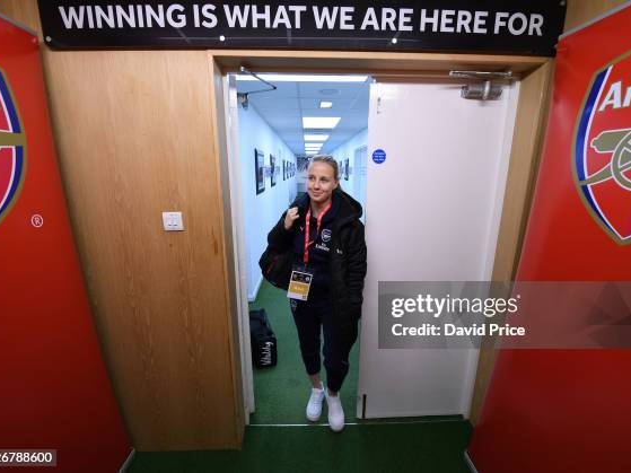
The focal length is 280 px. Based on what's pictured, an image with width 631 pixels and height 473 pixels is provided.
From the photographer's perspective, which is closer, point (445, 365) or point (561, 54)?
point (561, 54)

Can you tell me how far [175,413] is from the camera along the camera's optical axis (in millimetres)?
1691

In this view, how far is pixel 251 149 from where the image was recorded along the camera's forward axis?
12.5 ft

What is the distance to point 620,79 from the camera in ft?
3.28

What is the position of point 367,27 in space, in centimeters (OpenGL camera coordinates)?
(23, 92, -123)

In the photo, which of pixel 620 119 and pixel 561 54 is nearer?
pixel 620 119

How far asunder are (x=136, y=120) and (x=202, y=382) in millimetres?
1437

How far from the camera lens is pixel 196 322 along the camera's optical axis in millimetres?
1539

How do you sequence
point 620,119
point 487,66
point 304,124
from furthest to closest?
point 304,124 > point 487,66 > point 620,119

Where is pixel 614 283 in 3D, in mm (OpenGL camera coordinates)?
(1076, -170, -1003)

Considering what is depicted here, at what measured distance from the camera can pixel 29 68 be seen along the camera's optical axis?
3.80 feet

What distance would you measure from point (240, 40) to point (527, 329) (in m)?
1.87

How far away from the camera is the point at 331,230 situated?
61.9 inches

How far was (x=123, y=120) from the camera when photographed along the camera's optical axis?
129cm

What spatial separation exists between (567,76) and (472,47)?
0.42 meters

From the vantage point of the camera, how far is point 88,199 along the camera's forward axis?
4.50ft

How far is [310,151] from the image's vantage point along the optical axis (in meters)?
15.3

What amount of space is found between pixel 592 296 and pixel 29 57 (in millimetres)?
2448

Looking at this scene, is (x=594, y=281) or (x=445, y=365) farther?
(x=445, y=365)

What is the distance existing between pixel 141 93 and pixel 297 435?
2165mm

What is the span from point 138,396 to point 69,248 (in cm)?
95

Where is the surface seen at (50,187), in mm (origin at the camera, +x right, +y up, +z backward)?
(-1173, 215, -1240)

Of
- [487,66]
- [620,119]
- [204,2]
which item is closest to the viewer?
[620,119]
